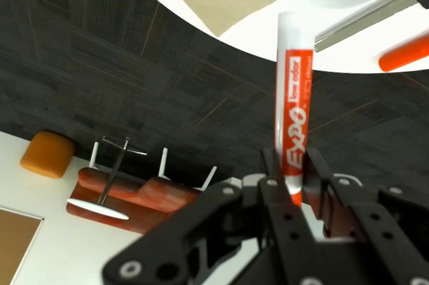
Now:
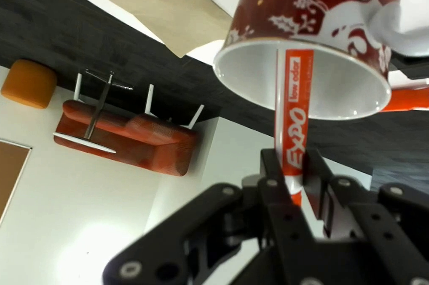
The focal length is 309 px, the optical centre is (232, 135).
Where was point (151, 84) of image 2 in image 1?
[164, 148]
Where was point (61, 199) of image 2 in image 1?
[69, 273]
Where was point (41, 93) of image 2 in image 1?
[58, 163]
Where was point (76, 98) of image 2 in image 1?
[91, 165]
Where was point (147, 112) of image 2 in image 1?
[161, 175]
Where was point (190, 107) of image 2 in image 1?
[202, 171]
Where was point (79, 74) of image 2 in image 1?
[96, 143]
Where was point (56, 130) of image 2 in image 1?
[70, 197]
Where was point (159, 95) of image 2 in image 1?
[172, 159]
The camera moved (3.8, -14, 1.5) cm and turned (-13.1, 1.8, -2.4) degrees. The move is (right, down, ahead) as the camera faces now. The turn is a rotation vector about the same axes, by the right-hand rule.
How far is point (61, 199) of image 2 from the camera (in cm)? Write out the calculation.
Same point in image 1: (69, 273)
Lens distortion: small
Corrected for the turn = (69, 273) rotated by (13.1, -1.8, 2.4) degrees = (64, 190)
Shift in y = 190 - 199 = -9 px, too small to triangulate
Depth by eye ≈ 522.6 cm
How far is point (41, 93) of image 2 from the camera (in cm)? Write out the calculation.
Same point in image 1: (58, 163)
Lens distortion: small
Corrected for the turn = (58, 163) rotated by (13.1, -1.8, 2.4) degrees = (44, 84)
Shift in y = 84 - 93 = -9 px, too small to triangulate
Depth by eye ≈ 480.7 cm
